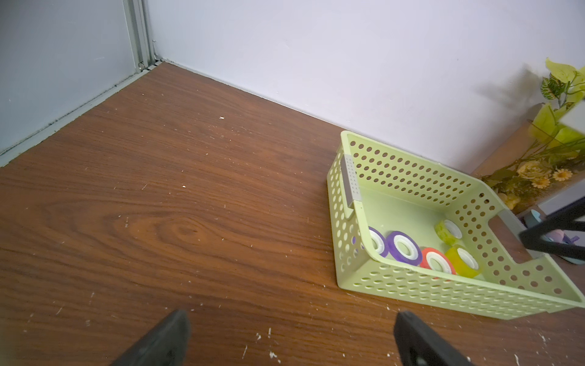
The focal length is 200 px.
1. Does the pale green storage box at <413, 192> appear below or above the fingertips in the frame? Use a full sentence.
In the frame, the pale green storage box at <413, 192> is above the fingertips.
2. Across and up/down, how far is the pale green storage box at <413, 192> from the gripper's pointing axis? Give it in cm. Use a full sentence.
The in-plane displacement from the gripper axis to the pale green storage box at <413, 192> amounts to 23.1 centimetres right and 8.4 centimetres down.
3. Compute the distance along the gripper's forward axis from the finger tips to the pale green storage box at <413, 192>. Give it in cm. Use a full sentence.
Measured along the approach axis, the fingertips are short of the pale green storage box at <413, 192> by 29.1 centimetres.
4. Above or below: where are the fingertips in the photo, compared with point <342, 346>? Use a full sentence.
The fingertips appear above point <342, 346> in the photo.
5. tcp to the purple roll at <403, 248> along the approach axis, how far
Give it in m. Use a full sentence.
In the gripper's forward direction, the gap from the tips to the purple roll at <403, 248> measures 0.179 metres.
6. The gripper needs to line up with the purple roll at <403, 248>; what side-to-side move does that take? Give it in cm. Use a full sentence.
The lateral move that lines the hand up with the purple roll at <403, 248> is 16.6 centimetres right.
